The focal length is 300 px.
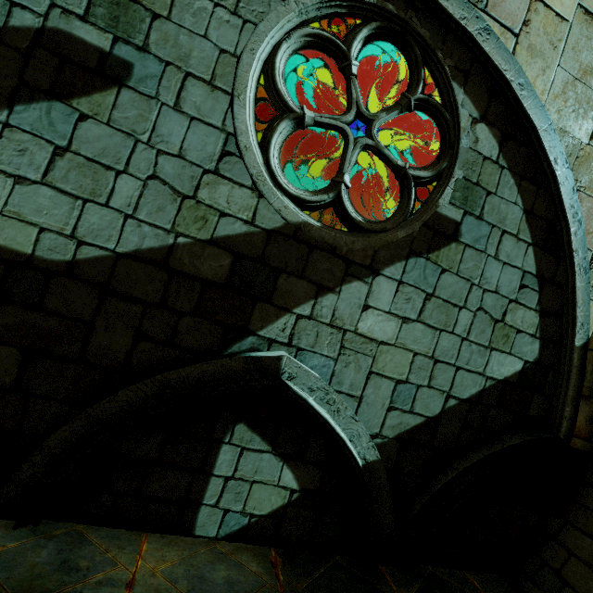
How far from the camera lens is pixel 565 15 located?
4.05 metres

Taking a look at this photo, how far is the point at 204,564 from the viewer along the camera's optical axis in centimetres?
296

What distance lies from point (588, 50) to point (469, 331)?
432cm

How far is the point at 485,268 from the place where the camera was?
4.07 m

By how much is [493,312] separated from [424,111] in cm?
286

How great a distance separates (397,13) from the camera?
3.55 metres

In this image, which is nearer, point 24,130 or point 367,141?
point 24,130

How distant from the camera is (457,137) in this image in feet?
12.7

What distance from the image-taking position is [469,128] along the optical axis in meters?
3.88

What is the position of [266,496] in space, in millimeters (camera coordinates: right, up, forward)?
(-344, -2278, 3383)

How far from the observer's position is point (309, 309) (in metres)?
3.52

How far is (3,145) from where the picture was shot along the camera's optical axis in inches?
107

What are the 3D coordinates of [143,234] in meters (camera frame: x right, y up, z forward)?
(-1.57, 0.63, 3.04)

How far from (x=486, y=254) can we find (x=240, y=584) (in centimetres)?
477

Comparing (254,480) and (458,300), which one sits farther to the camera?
(458,300)

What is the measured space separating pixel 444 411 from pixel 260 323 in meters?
2.81

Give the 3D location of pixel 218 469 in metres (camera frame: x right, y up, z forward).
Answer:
(-0.85, -1.88, 3.22)

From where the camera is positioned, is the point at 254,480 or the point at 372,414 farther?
the point at 372,414

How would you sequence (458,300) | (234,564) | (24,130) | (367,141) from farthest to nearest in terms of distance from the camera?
1. (458,300)
2. (367,141)
3. (234,564)
4. (24,130)

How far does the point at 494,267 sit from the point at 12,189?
5.57 m

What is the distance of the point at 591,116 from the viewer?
4266 mm

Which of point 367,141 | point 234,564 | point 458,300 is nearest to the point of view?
point 234,564

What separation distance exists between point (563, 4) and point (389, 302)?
187 inches
